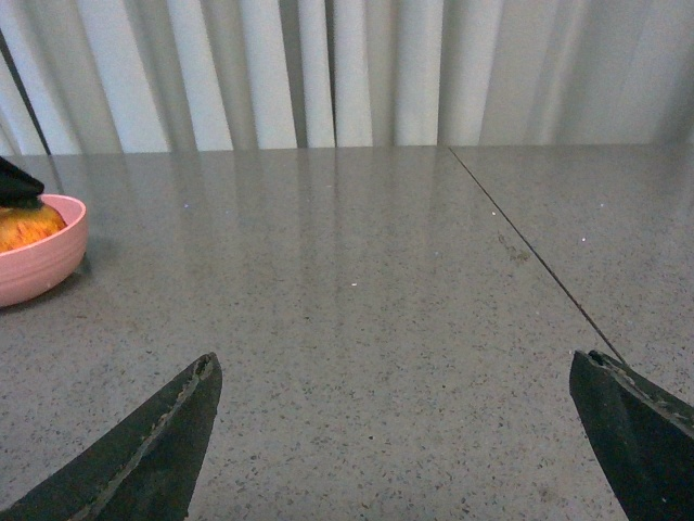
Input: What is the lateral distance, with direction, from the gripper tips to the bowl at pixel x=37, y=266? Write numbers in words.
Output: left twenty-four centimetres
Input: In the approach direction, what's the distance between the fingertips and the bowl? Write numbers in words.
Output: twenty centimetres
